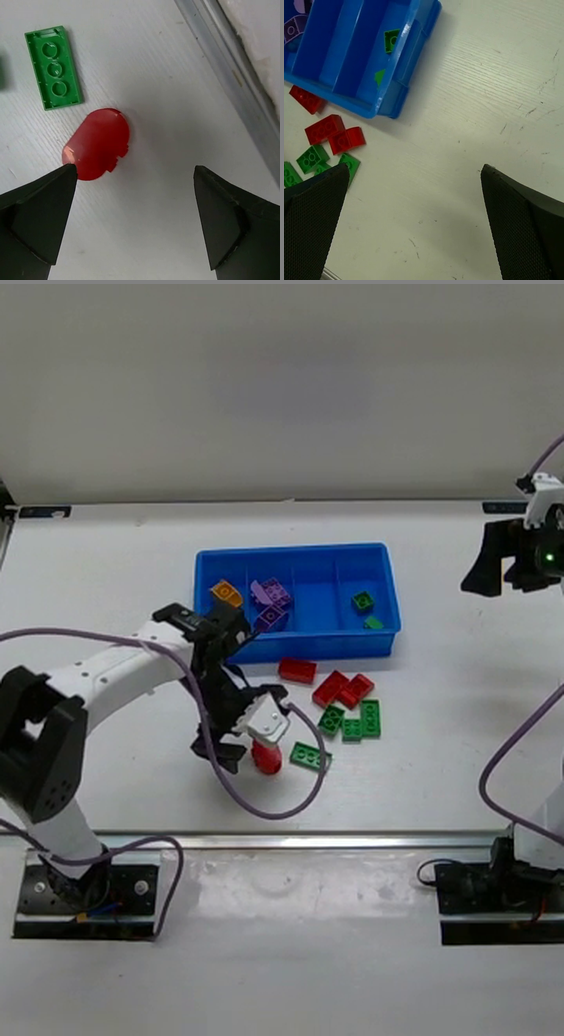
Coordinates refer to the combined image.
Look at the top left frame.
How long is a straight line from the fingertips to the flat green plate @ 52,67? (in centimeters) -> 12.0
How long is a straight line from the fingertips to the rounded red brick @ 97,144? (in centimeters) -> 5.0
